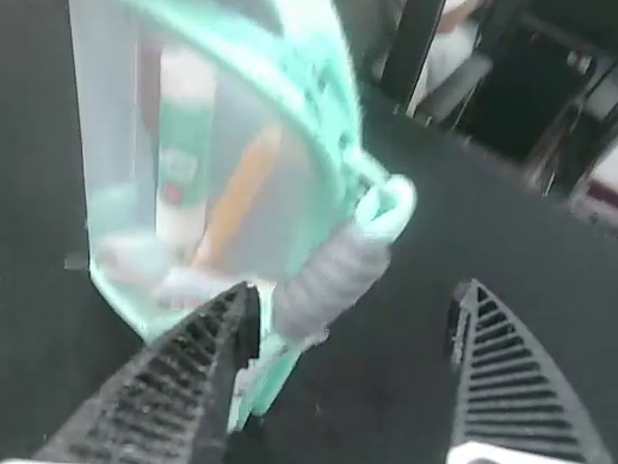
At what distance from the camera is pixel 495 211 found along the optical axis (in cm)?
39.7

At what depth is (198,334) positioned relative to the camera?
0.111 meters

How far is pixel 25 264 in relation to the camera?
28.7cm

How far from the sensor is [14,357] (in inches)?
10.04

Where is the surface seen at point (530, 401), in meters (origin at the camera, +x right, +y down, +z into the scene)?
(0.038, 0.029, 0.094)

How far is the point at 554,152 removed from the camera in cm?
175.6

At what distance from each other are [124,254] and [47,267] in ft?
0.228

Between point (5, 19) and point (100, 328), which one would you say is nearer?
point (100, 328)

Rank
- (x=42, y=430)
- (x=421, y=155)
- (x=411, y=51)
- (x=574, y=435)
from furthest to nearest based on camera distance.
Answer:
(x=411, y=51), (x=421, y=155), (x=42, y=430), (x=574, y=435)

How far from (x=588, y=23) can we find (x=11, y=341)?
154.1 centimetres

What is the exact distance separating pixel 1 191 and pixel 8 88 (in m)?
0.098

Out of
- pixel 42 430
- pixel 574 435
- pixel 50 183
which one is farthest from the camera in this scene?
pixel 50 183

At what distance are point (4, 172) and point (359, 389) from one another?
0.798 ft

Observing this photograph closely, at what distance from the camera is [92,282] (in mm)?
289

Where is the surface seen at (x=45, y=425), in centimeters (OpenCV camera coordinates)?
(-11.6, 8.5, 23.9)

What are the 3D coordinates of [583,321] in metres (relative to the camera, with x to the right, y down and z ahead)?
(0.175, 0.057, 0.346)

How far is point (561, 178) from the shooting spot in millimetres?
1762

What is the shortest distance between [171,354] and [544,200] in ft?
1.244

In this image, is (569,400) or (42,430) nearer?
(569,400)

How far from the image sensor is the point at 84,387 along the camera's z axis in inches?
9.97

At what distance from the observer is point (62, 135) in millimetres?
354

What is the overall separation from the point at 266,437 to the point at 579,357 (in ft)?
0.643
